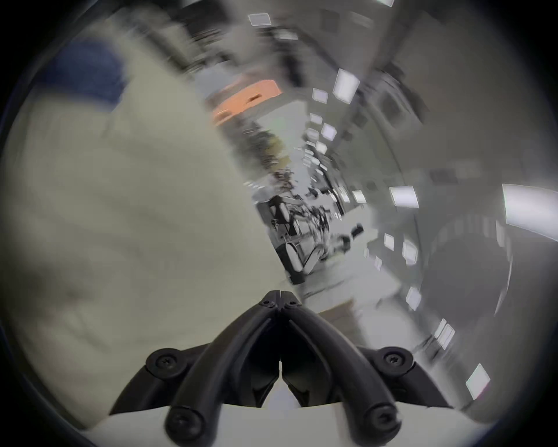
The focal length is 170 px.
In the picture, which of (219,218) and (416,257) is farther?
(416,257)

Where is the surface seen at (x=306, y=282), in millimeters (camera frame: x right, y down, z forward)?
(717, 1501, 4064)

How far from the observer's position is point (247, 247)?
2.191ft

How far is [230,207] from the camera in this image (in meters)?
0.653

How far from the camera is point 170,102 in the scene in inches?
16.94

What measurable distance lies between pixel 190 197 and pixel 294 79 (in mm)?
8497

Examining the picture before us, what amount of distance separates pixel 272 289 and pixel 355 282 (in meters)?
3.035

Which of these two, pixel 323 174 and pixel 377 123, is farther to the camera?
pixel 323 174

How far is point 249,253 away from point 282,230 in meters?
3.952

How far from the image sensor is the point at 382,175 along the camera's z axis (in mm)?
6534

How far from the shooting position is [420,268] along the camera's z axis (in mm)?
5750

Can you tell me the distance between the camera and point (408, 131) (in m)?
2.180

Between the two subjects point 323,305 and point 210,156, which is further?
point 323,305

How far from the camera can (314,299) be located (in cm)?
311.5

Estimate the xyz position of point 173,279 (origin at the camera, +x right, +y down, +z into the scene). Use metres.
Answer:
(-0.193, 0.103, 0.254)

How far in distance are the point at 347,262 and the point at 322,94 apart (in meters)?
7.660

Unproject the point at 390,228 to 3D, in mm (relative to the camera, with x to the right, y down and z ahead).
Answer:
(4485, 181, 5717)

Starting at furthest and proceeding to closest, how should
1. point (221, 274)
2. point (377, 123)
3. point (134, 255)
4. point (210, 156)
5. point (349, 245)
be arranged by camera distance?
point (377, 123) > point (349, 245) > point (210, 156) > point (221, 274) > point (134, 255)

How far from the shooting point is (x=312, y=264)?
2668 mm

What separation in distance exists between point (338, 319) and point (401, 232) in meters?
7.961

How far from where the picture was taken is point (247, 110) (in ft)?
20.783

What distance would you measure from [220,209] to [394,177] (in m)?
7.654

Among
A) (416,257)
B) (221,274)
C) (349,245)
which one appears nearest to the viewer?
(221,274)
